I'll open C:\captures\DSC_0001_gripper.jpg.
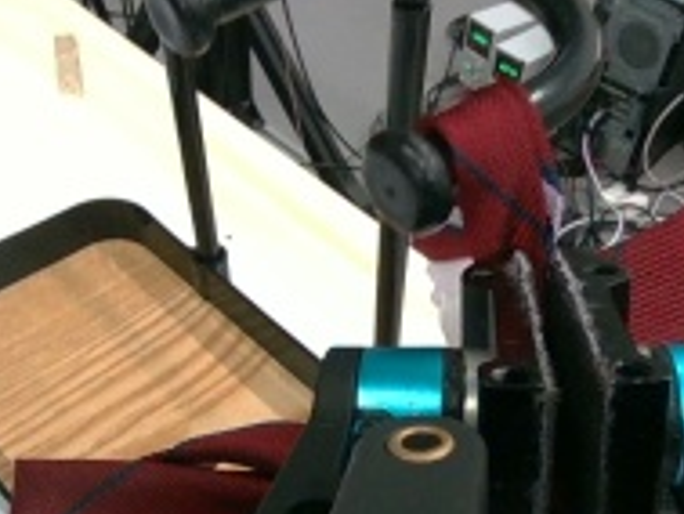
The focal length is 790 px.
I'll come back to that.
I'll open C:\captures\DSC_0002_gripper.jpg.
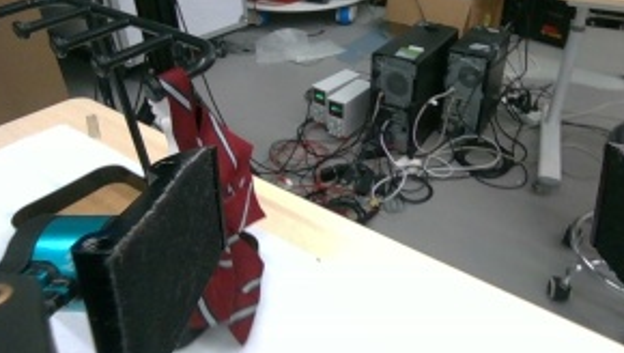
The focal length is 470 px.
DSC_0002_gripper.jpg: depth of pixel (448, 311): 13.7 inches
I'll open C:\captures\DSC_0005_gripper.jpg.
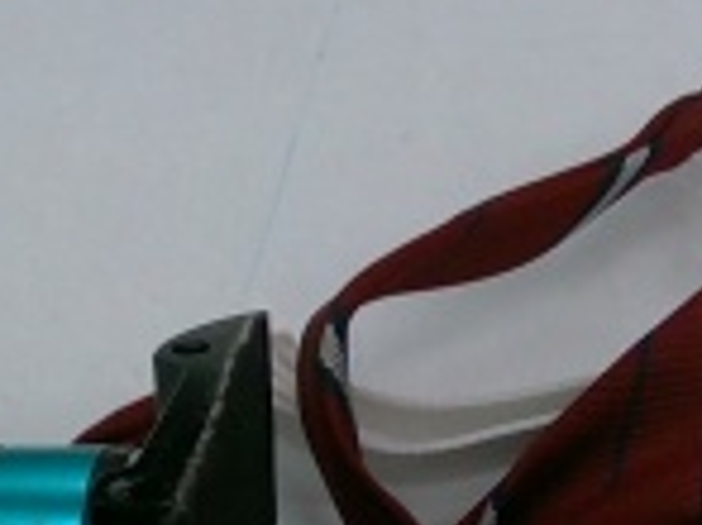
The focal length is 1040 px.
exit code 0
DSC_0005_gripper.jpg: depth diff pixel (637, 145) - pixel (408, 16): -1.5 inches
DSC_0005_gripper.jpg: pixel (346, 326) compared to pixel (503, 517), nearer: pixel (503, 517)
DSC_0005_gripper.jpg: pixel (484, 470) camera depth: 4.8 inches
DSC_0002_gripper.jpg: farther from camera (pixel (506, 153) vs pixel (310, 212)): pixel (506, 153)
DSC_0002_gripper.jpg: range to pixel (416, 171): 61.8 inches
